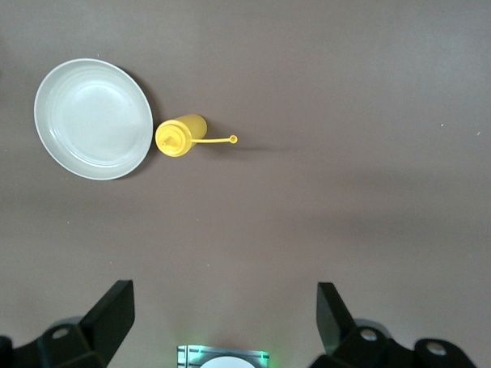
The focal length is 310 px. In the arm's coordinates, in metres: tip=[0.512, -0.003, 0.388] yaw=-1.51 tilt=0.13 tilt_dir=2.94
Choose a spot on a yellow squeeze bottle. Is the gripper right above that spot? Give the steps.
Yellow squeeze bottle: at (179, 133)
Spot straight below the gripper: (247, 154)
Offset right in the picture ≈ -0.081 m
Offset up in the picture ≈ 0.054 m
Picture right, in the arm's axes = (cos(yaw), sin(yaw)) = (cos(-1.51), sin(-1.51)) = (0.061, -0.998)
Picture up, in the arm's axes = (-sin(yaw), cos(yaw)) = (0.998, 0.061)
Move = offset right × picture right + offset up × picture up = -0.081 × (0.061, -0.998) + 0.054 × (0.998, 0.061) = (0.049, 0.084) m
New position = tip + move = (0.512, -0.003) + (0.049, 0.084) = (0.561, 0.081) m
Length of the move = √(0.049² + 0.084²) = 0.097 m
Lined up (within 0.02 m)? 0.097 ≥ 0.02, so no
